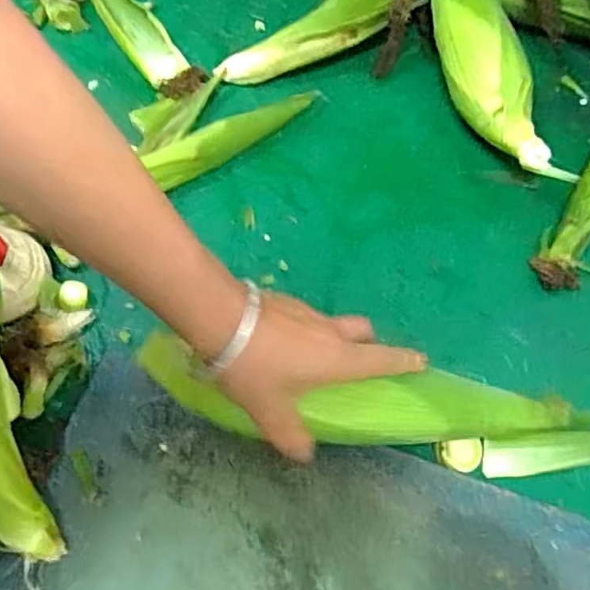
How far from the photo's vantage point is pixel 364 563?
1.253ft

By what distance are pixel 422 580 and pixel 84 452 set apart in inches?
9.61

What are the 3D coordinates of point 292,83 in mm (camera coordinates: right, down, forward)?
(-3, -208, 572)

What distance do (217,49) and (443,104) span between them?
24.6 cm

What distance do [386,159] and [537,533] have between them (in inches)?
13.22

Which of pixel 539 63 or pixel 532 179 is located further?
pixel 539 63

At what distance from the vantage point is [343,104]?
22.63 inches

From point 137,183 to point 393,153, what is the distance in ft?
1.10

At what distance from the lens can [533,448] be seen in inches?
16.86

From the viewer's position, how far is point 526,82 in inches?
20.67

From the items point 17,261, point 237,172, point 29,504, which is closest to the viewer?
point 29,504

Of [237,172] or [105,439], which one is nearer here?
[105,439]

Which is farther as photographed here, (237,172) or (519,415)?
(237,172)

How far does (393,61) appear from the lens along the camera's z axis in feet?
1.96

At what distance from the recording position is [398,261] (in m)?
0.50

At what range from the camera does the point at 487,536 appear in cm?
39.1

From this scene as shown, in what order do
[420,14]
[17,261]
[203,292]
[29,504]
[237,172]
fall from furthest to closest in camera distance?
[420,14] > [237,172] > [17,261] > [29,504] > [203,292]

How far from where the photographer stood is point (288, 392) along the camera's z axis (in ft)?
1.07

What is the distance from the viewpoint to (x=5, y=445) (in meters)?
0.37

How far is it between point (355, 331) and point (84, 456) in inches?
8.20

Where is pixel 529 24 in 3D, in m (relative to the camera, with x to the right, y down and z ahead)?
(0.244, -0.281, 0.607)

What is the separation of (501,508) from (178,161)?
0.37m

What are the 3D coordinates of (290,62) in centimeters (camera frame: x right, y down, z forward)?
(-0.4, -22.5, 56.1)
